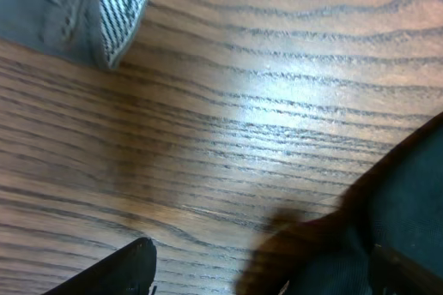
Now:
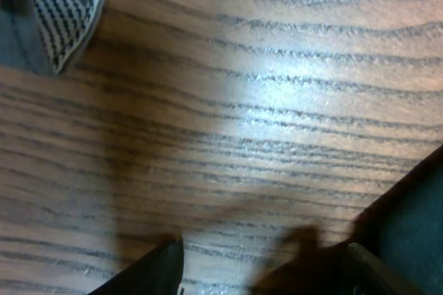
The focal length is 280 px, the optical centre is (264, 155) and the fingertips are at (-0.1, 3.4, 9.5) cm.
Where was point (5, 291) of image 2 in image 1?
[56, 242]
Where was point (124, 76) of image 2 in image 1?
[154, 71]
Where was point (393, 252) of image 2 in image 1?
[379, 223]
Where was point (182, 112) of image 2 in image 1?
[198, 100]
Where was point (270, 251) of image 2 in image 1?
[268, 220]
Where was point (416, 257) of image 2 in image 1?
[397, 227]
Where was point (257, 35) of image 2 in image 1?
[257, 40]
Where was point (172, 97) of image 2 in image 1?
[191, 88]
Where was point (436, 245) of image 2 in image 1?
[413, 216]
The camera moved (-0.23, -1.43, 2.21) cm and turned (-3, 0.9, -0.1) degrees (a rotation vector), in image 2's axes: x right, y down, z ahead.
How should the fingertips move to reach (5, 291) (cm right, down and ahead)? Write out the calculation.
In image 1: (56, 242)
Lens distortion: small
With the camera's turn undone = (56, 242) rotated by (3, -0.9, 0.1) degrees = (52, 227)
Parallax in y = 227 - 291 = -64 px
Pixels from centre = 227 - 155 = 72 px
Depth = (focal length × move down - pixels from centre × move ahead) / parallax = (280 × (-1.43) - 72 × 2.21) / (-64) = (-400.4 - 159.12) / (-64) = -559.52 / (-64) = 8.7 cm
Right of the camera = (x - centre x) × depth / focal length = (5 - 264) × 8.7 / 280 = -8.0 cm
Down from the camera = (y - centre y) × depth / focal length = (291 - 155) × 8.7 / 280 = 4.2 cm
From the fingertips = (right, down, depth) - fingertips = (-8.0, 4.2, 8.7) - (-0.1, 3.4, 9.5) = (-7.9, 0.8, -0.8) cm
Between the fingers? no
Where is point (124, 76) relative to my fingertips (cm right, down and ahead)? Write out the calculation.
In image 1: (154, 71)
Lens distortion: small
With the camera's turn undone = (154, 71) rotated by (3, -0.9, 0.1) degrees = (147, 54)
Parallax in x = 147 - 124 = 23 px
Pixels from centre = 147 - 264 = -117 px
Depth = (focal length × move right - pixels from centre × move ahead) / parallax = (280 × (-0.23) - (-117) × 2.21) / 23 = (-64.4 - (-258.57)) / 23 = 194.17 / 23 = 8.4 cm
Right of the camera = (x - centre x) × depth / focal length = (124 - 264) × 8.4 / 280 = -4.2 cm
Down from the camera = (y - centre y) × depth / focal length = (76 - 155) × 8.4 / 280 = -2.4 cm
From the fingertips = (right, down, depth) - fingertips = (-4.2, -2.4, 8.4) - (-0.1, 3.4, 9.5) = (-4.1, -5.8, -1.1) cm
Between the fingers? no
